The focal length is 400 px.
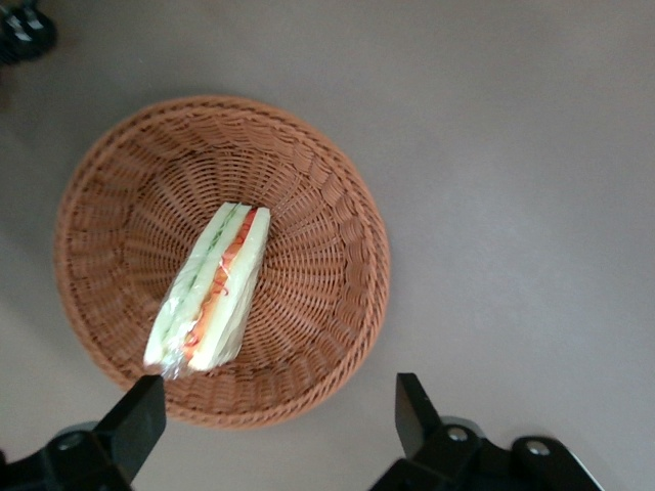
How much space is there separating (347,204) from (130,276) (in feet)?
0.750

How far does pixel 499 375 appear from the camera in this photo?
0.401 meters

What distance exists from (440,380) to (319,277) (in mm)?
166

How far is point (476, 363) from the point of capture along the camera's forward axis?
1.314ft

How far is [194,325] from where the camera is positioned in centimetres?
29.5

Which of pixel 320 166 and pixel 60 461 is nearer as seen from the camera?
pixel 60 461

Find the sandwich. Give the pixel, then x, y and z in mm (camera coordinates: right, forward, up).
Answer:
(209,288), at (-94, 308, -30)

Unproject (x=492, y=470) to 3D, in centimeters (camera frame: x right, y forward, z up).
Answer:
(4.1, 9.9, -5.5)

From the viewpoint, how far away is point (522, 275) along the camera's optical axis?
0.382m

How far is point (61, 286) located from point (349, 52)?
33.2 centimetres

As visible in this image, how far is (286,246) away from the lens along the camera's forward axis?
1.223 feet

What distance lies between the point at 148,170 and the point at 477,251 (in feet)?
1.042

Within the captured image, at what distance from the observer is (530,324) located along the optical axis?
390mm

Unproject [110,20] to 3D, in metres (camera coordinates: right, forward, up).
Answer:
(-0.203, 0.363, 0.211)

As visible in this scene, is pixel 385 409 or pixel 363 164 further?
pixel 385 409

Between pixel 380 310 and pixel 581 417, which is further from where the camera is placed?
pixel 581 417

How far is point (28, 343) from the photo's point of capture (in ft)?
1.395

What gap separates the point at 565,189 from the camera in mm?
366
